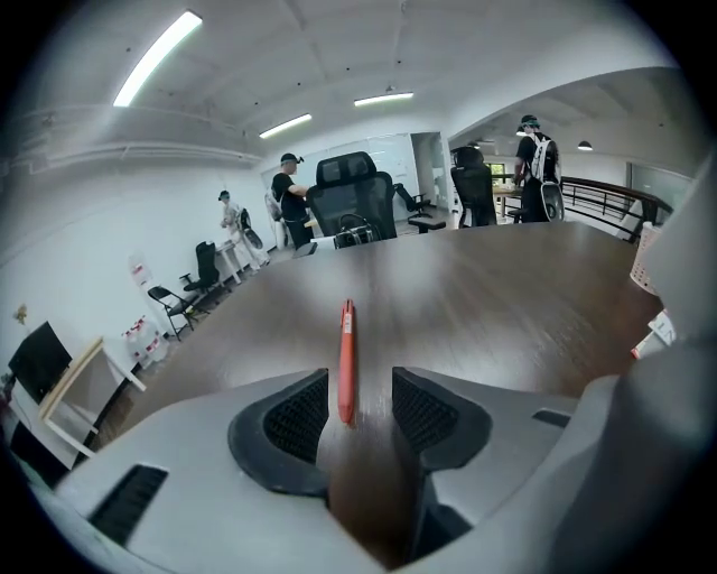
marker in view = True
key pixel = Not in frame
